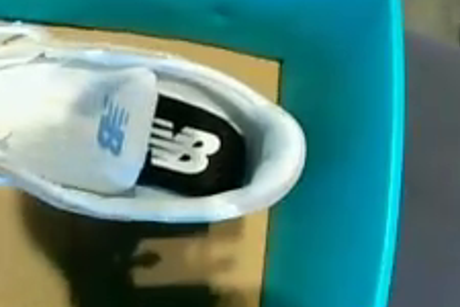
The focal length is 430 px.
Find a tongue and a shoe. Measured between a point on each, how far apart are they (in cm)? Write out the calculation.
Tongue: pixel (64, 123), depth ≈ 19.8 cm
Shoe: pixel (123, 134), depth ≈ 19.8 cm
Offset across the image ≈ 3.0 cm
Depth offset = 19.8 - 19.8 = 0.0 cm
Straight-line distance = √(offset across the image² + depth offset²) = √(3.0² + 0.0²) = 3.0 cm
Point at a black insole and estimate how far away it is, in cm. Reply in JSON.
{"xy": [197, 148], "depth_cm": 27.0}
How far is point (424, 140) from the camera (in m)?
0.392
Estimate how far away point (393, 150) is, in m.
0.206
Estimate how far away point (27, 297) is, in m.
0.280
